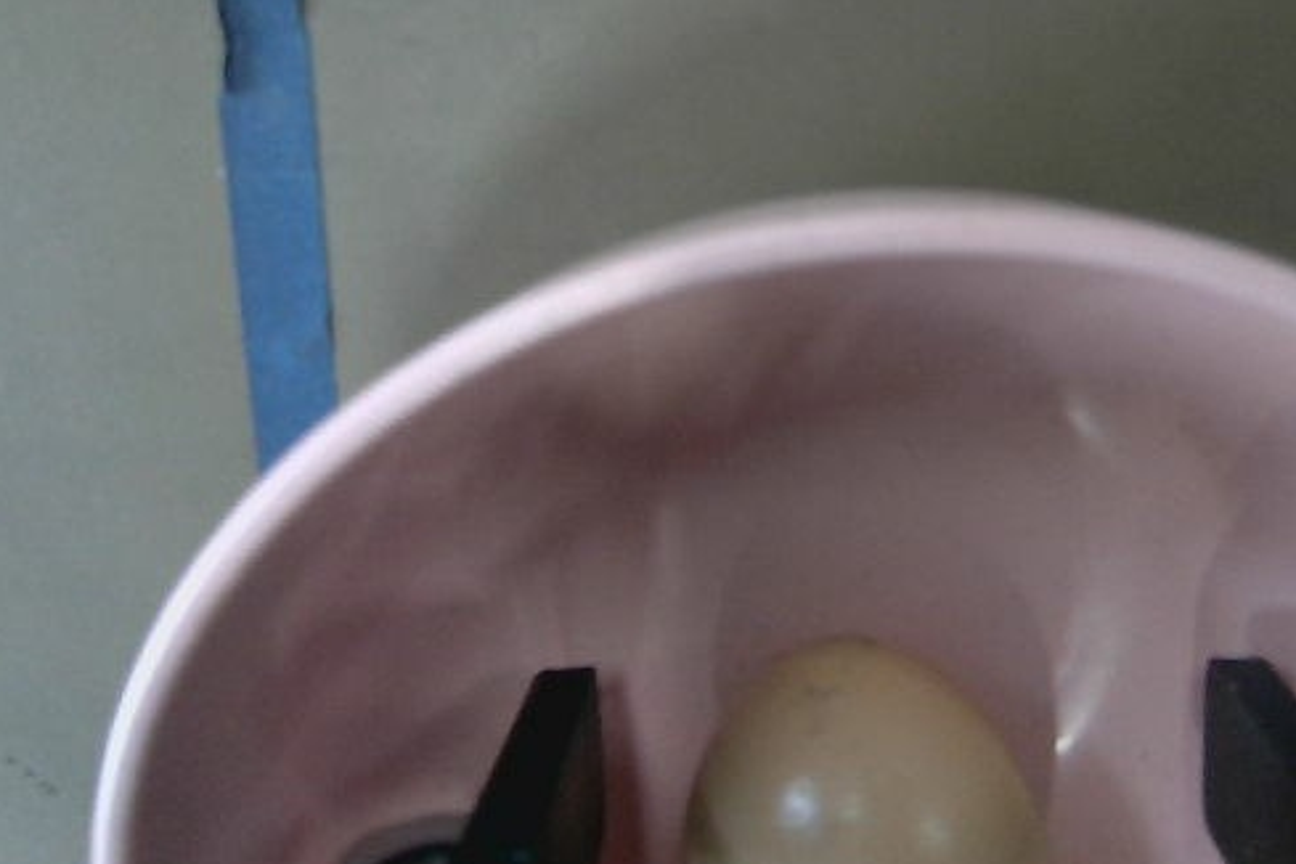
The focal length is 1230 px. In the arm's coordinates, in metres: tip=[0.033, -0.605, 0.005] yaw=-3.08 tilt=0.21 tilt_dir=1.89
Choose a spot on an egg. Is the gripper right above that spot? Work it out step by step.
Egg: at (854, 783)
Spot straight below the gripper: (894, 712)
Gap right in the picture ≈ -0.007 m
Gap up in the picture ≈ 0.002 m
Picture right, in the arm's axes = (cos(yaw), sin(yaw)) = (cos(-3.08), sin(-3.08)) = (-0.998, -0.062)
Picture up, in the arm's axes = (-sin(yaw), cos(yaw)) = (0.062, -0.998)
Move = gap right × picture right + gap up × picture up = -0.007 × (-0.998, -0.062) + 0.002 × (0.062, -0.998) = (0.007, -0.002) m
Target = tip + move = (0.033, -0.605) + (0.007, -0.002) = (0.040, -0.607) m
Length of the move = √(0.007² + (-0.002)²) = 0.007 m
Lined up (within 0.02 m)? 0.007 < 0.02, so yes
